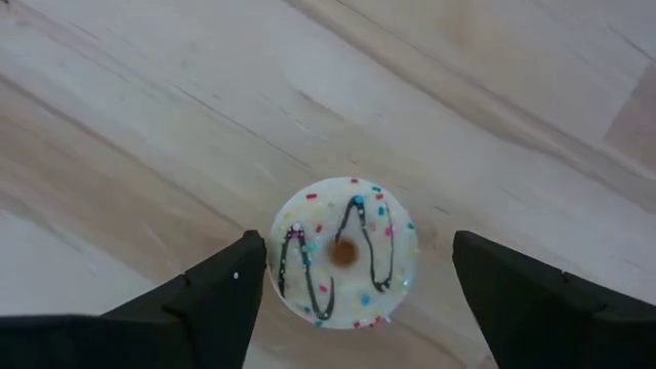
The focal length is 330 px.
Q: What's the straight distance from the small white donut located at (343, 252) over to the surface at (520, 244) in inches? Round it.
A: 3
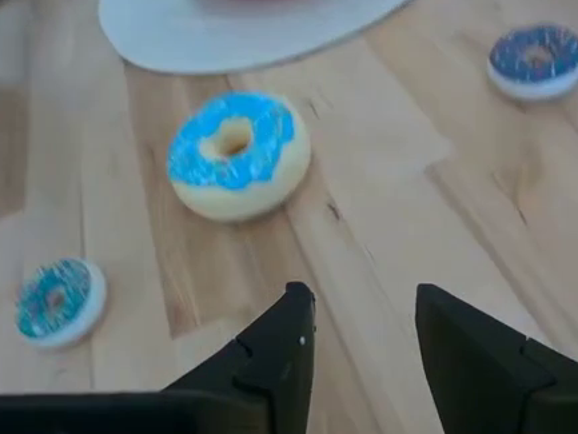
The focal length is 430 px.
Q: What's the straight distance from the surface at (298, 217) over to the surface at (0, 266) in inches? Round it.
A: 8
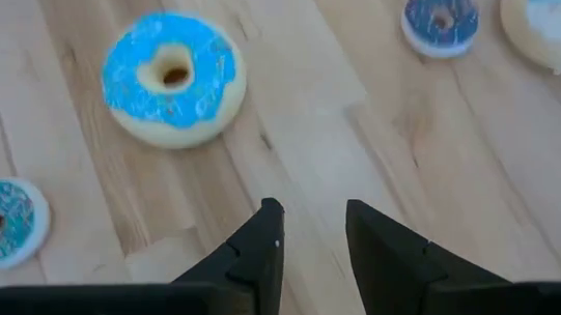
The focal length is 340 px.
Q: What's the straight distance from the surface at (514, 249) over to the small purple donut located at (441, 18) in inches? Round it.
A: 6
